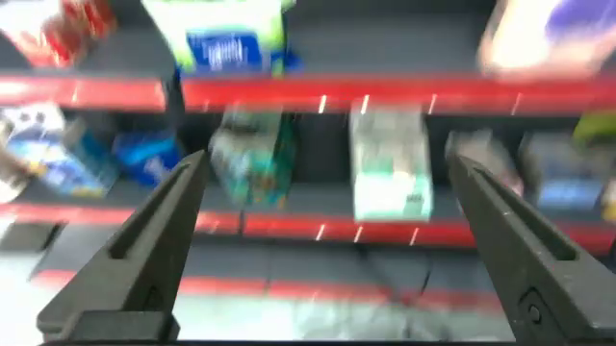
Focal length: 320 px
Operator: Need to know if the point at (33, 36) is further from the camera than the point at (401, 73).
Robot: Yes.
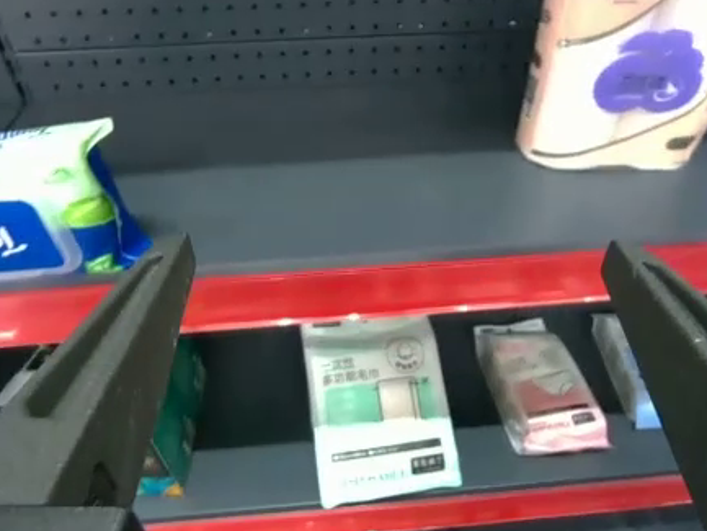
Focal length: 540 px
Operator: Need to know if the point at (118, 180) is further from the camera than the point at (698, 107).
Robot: Yes.
